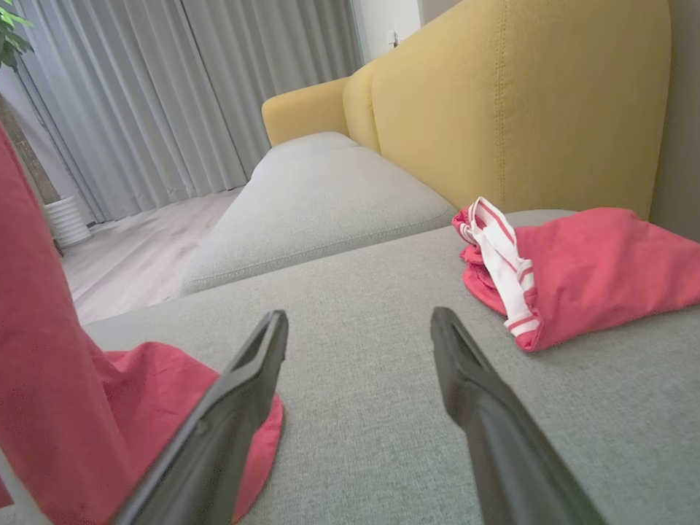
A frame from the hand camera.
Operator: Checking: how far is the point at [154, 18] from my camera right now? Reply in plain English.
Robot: The estimated depth of the point at [154, 18] from the camera is 10.6 ft.
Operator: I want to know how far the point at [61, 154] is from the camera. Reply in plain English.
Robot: From the lens, the point at [61, 154] is about 11.4 ft away.
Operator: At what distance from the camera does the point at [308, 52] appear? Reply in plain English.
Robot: From the viewpoint of this photo, the point at [308, 52] is 11.5 ft away.
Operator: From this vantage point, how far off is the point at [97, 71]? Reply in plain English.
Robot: The depth of the point at [97, 71] is 10.8 ft.
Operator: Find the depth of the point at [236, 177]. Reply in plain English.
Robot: The distance between the camera and the point at [236, 177] comes out to 12.6 ft.
